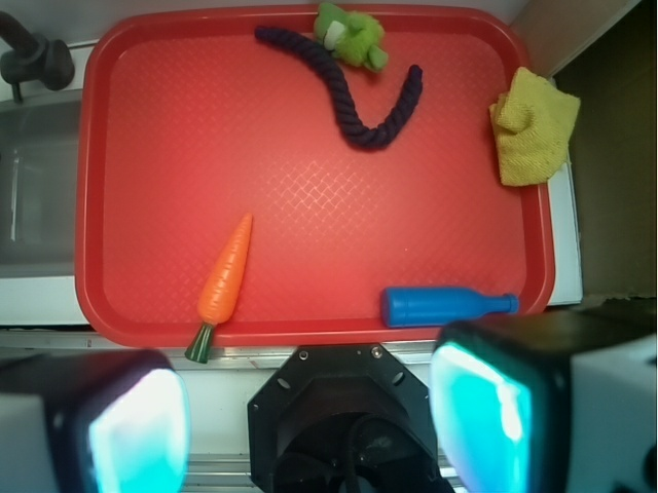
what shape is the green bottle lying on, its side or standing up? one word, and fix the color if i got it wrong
Blue
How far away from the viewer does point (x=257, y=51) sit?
0.300 m.
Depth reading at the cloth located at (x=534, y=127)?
0.250 m.
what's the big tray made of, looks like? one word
Plastic
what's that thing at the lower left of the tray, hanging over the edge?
It's an orange toy carrot with a green top.
